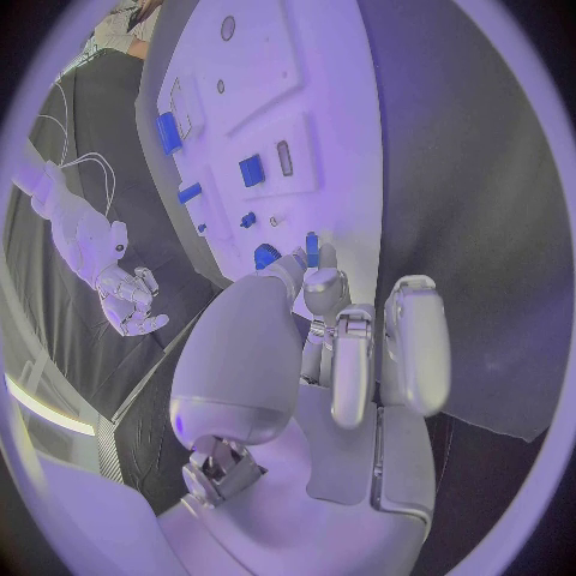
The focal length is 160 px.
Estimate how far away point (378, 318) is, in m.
0.163
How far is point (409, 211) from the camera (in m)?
0.094
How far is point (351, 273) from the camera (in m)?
0.154
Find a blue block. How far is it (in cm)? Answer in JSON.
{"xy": [252, 173], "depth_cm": 13.2}
